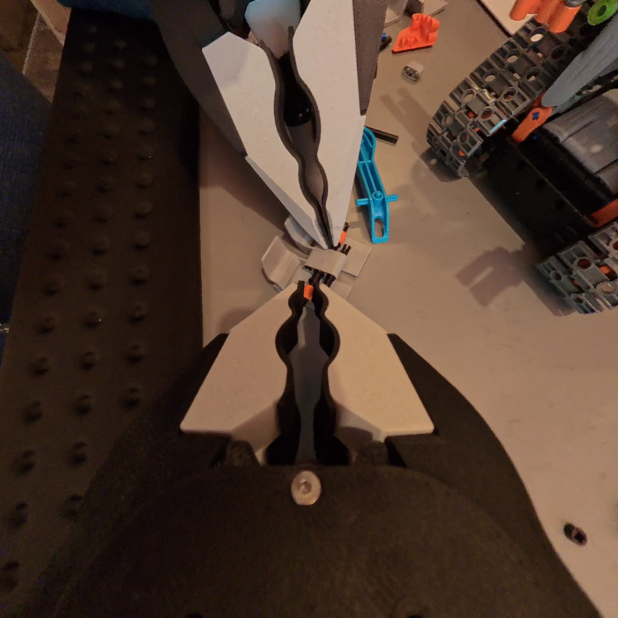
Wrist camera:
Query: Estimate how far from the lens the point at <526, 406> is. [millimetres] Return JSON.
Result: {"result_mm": 147}
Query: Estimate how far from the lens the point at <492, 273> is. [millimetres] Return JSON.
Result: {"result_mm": 170}
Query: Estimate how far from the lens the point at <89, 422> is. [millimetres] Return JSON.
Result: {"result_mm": 125}
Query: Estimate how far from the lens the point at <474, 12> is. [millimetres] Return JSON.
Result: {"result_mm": 246}
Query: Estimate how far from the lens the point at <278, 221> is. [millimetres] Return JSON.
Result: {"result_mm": 180}
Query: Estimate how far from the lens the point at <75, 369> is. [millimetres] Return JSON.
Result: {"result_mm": 131}
